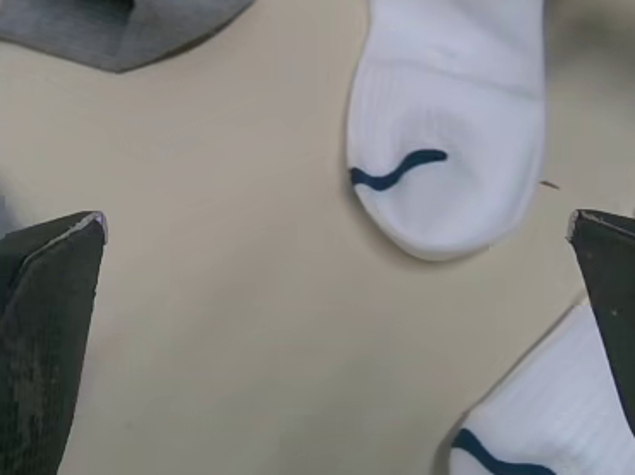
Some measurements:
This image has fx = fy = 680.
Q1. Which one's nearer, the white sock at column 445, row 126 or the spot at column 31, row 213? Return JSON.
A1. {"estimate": "spot at column 31, row 213"}

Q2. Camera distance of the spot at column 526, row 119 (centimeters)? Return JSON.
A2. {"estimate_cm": 29.2}

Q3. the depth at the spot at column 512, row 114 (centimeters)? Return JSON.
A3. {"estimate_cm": 29.3}

